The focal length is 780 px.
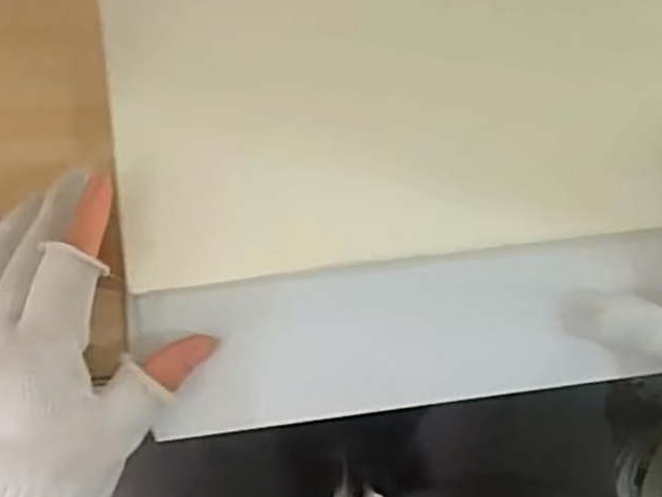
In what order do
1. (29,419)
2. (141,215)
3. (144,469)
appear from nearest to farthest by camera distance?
1. (29,419)
2. (141,215)
3. (144,469)

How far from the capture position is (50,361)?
0.31m

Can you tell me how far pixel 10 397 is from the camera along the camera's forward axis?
303mm

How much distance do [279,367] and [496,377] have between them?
3.94 inches

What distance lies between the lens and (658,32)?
0.37 meters

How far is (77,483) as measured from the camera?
1.013ft

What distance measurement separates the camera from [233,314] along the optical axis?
0.36 metres

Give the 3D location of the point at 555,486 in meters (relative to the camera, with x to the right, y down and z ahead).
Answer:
(0.148, 0.156, 0.491)

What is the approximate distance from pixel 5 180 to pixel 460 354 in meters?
0.22

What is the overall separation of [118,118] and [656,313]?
251 millimetres

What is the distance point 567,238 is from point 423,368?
0.09 metres

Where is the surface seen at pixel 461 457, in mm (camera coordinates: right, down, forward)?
(89, 143, 514)

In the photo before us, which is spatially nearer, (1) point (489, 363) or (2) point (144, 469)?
(1) point (489, 363)

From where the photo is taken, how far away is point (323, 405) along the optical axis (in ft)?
1.17

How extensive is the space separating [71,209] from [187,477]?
222mm

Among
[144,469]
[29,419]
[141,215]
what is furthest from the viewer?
[144,469]

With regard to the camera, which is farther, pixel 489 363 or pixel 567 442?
pixel 567 442

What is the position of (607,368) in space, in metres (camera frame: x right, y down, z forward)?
(0.124, 0.054, 0.340)

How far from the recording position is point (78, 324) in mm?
320

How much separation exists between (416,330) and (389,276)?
2.8 cm

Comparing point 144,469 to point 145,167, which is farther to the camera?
point 144,469

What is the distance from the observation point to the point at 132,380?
0.33 meters

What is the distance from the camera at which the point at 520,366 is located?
35.1 centimetres
